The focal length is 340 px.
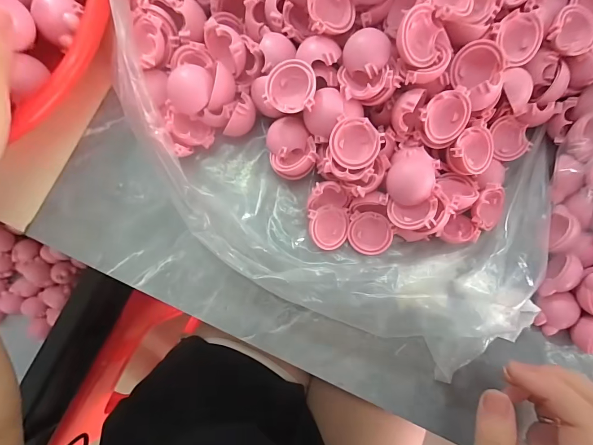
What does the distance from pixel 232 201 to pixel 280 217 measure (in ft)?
0.109

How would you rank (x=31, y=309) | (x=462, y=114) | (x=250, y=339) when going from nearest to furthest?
(x=462, y=114) < (x=250, y=339) < (x=31, y=309)

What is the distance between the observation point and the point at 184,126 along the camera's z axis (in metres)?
0.233

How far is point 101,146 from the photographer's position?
9.60 inches

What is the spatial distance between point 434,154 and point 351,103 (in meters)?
0.070

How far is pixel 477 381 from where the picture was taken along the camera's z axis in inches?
8.92

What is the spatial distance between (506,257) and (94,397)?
1.938ft

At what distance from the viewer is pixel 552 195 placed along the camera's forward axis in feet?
0.741

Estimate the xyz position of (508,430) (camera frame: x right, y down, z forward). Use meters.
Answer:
(0.117, 0.114, 0.169)

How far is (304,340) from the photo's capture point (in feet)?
0.749

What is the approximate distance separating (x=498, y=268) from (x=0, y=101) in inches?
11.93

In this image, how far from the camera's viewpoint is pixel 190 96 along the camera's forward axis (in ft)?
0.731

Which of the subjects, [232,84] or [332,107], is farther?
[232,84]

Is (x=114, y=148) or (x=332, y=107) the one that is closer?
(x=332, y=107)

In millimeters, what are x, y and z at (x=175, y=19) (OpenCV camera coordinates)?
(-74, -125, 229)

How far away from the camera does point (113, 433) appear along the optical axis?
0.361m

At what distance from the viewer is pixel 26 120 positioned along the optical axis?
0.214m

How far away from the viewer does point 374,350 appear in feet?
0.750

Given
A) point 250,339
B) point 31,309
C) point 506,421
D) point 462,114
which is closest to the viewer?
point 506,421

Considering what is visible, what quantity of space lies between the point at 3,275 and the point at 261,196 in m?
0.457

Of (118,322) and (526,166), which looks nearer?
(526,166)

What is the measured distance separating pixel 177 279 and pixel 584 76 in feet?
0.980

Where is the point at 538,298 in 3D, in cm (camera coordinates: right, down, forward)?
(16.9, 5.3, 22.1)
